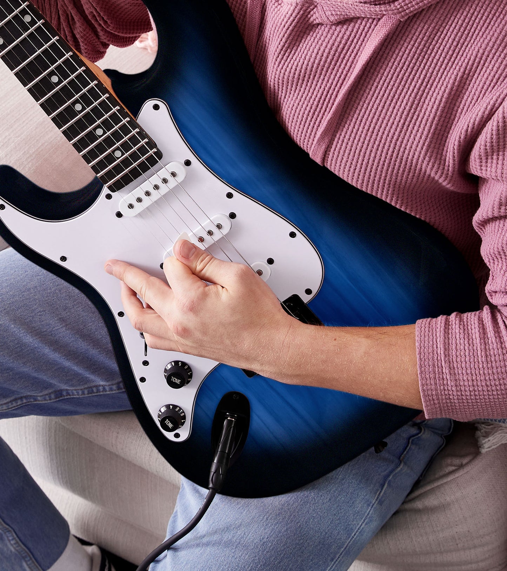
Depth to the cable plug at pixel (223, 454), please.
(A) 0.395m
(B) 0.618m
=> (B) 0.618m
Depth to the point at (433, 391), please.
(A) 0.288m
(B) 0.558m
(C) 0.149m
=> (B) 0.558m
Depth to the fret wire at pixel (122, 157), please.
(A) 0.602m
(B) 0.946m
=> (A) 0.602m
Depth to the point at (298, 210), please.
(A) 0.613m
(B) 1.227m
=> (A) 0.613m
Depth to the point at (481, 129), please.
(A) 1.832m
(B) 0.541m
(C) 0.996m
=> (B) 0.541m
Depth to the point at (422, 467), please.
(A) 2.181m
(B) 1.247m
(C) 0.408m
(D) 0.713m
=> (D) 0.713m
